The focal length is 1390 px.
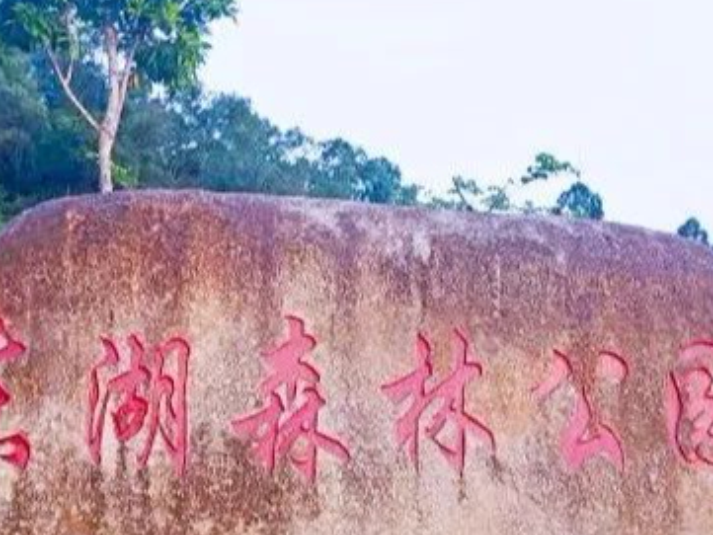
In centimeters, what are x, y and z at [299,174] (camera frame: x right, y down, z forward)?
(-157, -256, 3842)

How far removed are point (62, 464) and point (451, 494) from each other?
54.1 inches

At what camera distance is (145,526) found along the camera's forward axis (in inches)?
191

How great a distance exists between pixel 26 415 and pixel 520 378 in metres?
1.78

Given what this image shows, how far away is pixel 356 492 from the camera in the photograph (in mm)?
4978

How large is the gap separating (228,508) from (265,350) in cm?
57

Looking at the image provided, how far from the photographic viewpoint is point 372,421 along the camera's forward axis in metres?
5.04

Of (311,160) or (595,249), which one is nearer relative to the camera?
(595,249)

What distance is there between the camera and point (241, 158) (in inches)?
1458

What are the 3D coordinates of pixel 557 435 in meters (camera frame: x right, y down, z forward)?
(0.75, 0.63, 5.16)

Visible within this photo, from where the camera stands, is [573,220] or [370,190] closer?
[573,220]

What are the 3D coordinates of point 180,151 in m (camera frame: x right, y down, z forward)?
(-4.66, -3.11, 37.26)

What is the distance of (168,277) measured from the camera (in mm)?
5035

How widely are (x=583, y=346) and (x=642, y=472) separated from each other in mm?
522

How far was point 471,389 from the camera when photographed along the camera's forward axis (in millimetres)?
5133

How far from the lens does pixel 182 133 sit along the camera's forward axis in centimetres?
3775

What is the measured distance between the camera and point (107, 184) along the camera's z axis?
1145 centimetres

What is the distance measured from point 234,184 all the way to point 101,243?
3144 cm

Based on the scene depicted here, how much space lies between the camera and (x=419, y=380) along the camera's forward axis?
16.7ft

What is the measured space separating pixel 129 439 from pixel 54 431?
26 centimetres

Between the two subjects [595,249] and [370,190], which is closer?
[595,249]
